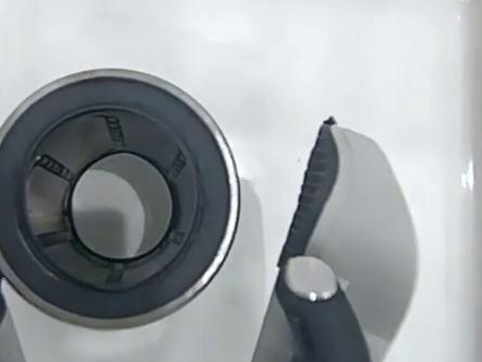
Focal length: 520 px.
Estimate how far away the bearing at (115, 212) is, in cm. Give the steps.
Physical size ≈ 5.0 cm
Opposite edges: (51, 83), (166, 314)
Apparent size = sqrt((166 - 51)^2 + (314 - 83)^2) = 258 px
Depth = focal length * physical size / apparent size = 520 * 5.0 / 258 = 10.1 cm
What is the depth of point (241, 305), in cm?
16.9
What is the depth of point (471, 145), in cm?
17.4
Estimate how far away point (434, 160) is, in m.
0.175
